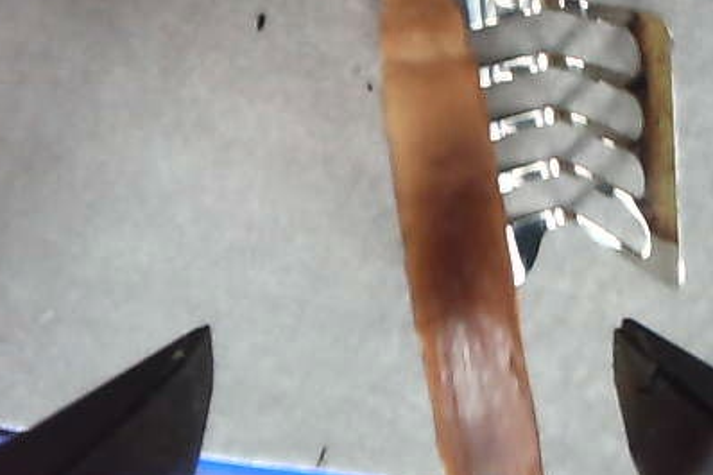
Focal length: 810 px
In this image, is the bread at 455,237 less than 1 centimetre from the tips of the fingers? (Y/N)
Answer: N
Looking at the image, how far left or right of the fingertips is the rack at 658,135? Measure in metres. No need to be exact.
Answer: The side offset from the fingertips to the rack at 658,135 works out to 0.07 metres to the right.
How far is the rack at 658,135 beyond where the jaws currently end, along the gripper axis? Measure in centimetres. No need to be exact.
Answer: Along the gripper's pointing direction, the rack at 658,135 lies ahead of the fingertips by 12 centimetres.
